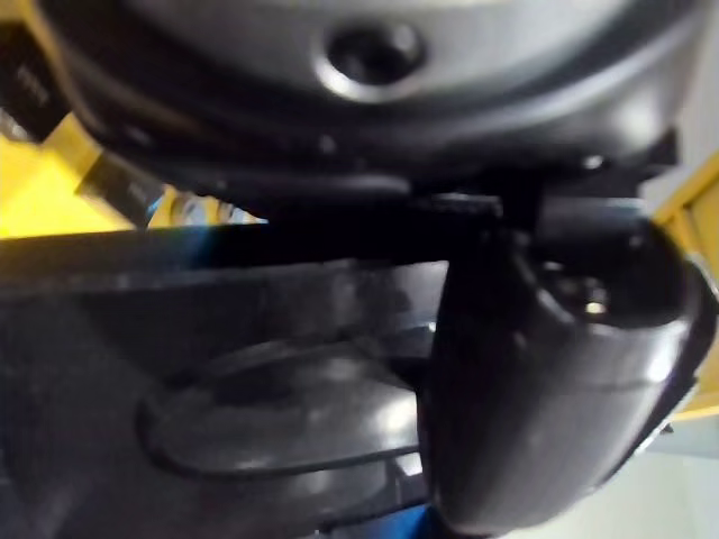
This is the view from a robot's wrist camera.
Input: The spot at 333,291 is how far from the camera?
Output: Its depth is about 2.9 inches.
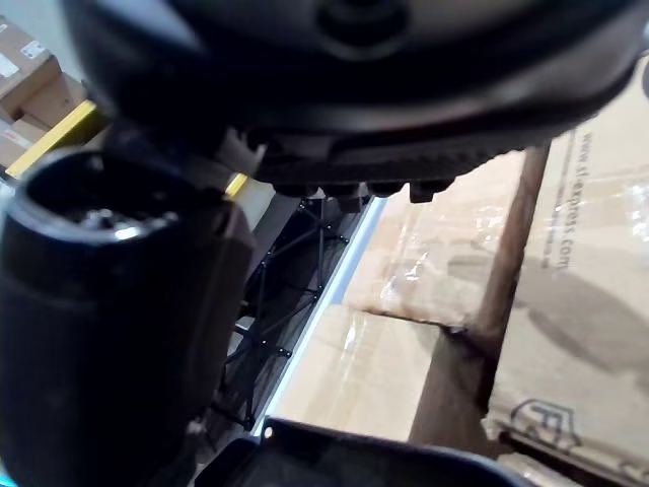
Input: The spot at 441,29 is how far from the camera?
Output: Its depth is about 1.7 inches.
